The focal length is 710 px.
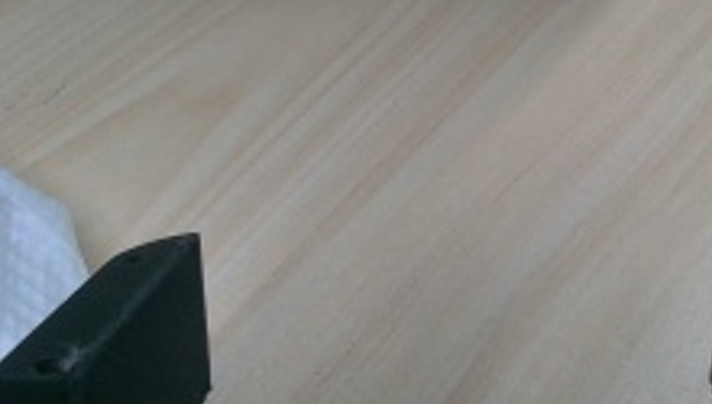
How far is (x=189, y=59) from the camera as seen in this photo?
0.664ft

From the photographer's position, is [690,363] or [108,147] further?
[108,147]

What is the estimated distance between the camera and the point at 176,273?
92mm

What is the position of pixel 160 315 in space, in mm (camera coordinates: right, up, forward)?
(-24, -14, 86)

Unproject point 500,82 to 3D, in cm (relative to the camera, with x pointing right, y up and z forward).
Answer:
(3.9, 3.2, 18.8)

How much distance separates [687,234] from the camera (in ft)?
0.515

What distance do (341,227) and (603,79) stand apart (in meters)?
0.083

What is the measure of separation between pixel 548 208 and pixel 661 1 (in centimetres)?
8.3

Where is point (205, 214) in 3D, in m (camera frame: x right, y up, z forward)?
(-0.036, -0.003, 0.171)

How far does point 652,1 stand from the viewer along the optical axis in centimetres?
20.2

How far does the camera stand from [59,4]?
221mm

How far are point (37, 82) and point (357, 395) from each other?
0.130 meters

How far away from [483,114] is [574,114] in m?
0.023

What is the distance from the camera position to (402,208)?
0.167 metres

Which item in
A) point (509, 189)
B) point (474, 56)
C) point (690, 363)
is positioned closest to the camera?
point (690, 363)

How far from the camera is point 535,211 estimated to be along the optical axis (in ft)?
0.537

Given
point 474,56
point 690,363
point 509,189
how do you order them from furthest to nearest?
point 474,56
point 509,189
point 690,363

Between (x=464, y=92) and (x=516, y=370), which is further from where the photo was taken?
(x=464, y=92)

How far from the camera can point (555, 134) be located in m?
0.177

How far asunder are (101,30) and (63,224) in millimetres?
83

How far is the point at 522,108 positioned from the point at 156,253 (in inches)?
4.57

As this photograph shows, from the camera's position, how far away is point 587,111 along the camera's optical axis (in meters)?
0.180

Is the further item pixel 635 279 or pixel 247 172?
pixel 247 172
